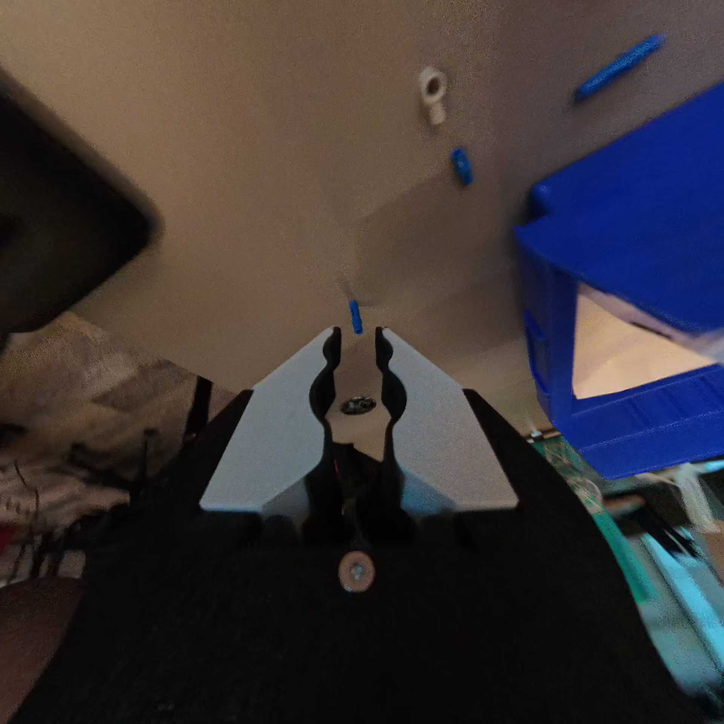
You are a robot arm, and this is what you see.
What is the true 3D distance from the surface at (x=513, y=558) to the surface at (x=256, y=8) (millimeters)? 152 mm.
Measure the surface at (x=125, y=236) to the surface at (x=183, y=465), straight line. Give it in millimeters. 103 mm.
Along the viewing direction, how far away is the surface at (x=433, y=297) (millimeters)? 193 mm.
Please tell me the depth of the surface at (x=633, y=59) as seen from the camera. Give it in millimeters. 106 mm.
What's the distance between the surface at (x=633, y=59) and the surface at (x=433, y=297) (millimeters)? 119 mm.
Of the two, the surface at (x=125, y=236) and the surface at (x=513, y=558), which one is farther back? The surface at (x=125, y=236).
